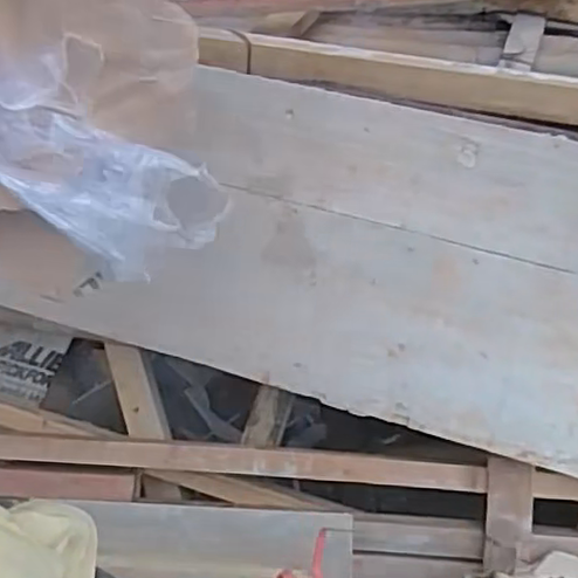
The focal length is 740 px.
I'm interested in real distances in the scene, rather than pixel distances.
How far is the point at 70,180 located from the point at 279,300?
387 mm

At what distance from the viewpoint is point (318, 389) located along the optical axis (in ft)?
3.361

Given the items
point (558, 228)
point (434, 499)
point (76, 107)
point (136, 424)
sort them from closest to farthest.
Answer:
point (76, 107) < point (558, 228) < point (434, 499) < point (136, 424)

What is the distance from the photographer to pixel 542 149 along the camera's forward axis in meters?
0.910

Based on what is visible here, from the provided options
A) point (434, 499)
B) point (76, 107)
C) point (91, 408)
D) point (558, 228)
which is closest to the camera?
point (76, 107)

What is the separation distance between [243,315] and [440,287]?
0.266m

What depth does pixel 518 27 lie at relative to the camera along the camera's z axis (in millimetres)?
1390

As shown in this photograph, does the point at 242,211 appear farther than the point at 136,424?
No

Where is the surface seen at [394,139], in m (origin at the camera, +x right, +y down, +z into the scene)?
(0.138, -0.195, 0.954)

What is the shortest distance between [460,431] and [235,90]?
0.545 meters

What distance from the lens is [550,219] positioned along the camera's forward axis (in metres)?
0.923

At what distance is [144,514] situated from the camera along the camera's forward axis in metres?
1.080

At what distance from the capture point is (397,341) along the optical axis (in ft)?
3.214

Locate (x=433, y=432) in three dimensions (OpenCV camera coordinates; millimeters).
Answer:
(193, 191, 993)

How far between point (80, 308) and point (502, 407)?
0.597m

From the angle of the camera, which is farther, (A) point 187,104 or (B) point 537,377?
(B) point 537,377

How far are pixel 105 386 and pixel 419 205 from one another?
738 millimetres

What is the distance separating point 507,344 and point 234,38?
23.13 inches

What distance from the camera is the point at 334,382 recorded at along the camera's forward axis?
1.014m

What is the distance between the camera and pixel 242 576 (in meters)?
1.002

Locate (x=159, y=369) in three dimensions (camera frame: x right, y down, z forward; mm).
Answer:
(-267, 164, 1527)

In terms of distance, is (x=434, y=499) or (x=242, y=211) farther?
(x=434, y=499)

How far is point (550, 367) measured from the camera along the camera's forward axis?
3.110 ft
